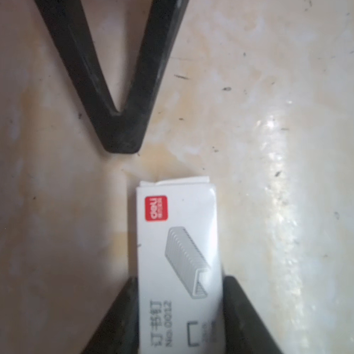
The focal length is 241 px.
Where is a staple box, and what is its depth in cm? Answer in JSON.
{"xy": [177, 240], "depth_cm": 8.6}
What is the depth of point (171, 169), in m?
0.11
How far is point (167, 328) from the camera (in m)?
0.08
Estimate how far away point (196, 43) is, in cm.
11.6
